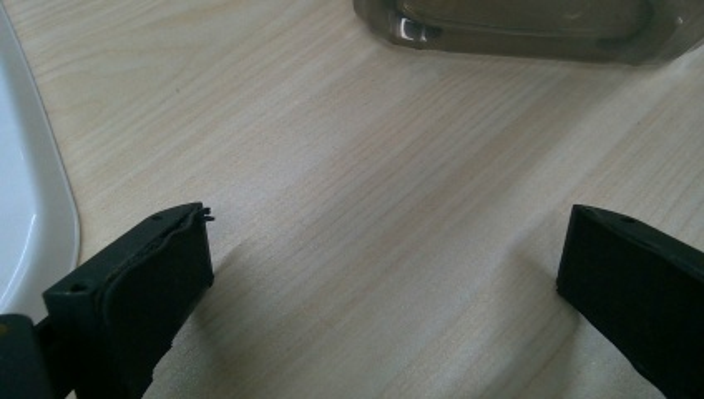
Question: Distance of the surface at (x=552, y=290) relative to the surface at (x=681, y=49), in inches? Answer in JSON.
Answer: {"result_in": 4.3}

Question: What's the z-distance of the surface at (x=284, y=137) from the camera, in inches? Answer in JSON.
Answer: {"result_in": 4.7}

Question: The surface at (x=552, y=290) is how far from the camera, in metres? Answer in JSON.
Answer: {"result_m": 0.099}

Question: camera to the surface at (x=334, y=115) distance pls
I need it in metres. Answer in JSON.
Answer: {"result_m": 0.123}

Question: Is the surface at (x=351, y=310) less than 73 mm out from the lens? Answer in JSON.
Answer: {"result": false}

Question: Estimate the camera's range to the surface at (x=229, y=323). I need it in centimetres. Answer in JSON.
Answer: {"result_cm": 9.5}

